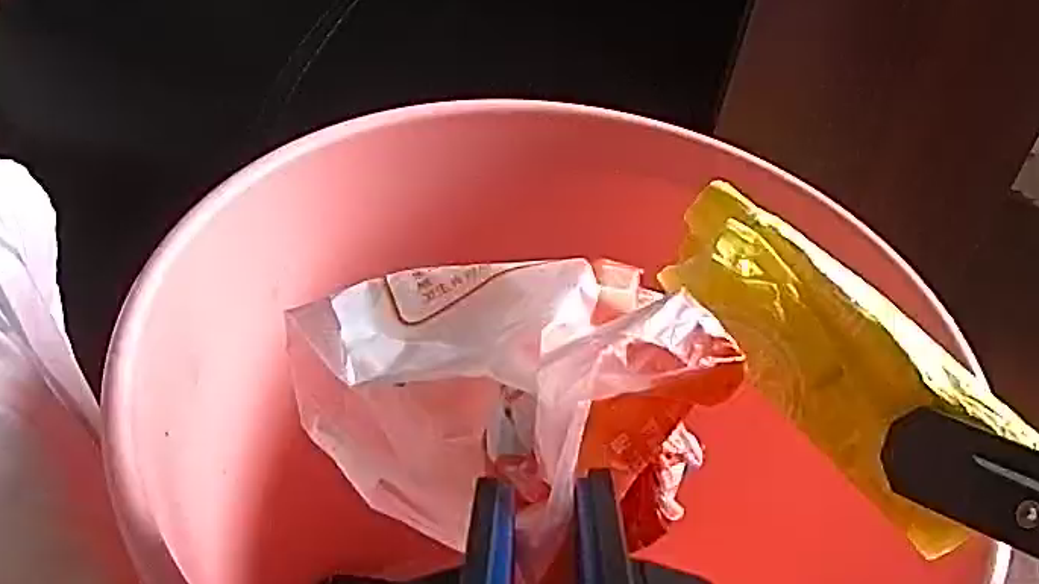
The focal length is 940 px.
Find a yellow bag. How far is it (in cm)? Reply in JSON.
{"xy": [836, 360], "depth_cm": 18.9}
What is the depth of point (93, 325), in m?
0.738
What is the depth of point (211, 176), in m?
0.577
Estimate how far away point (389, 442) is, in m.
0.135
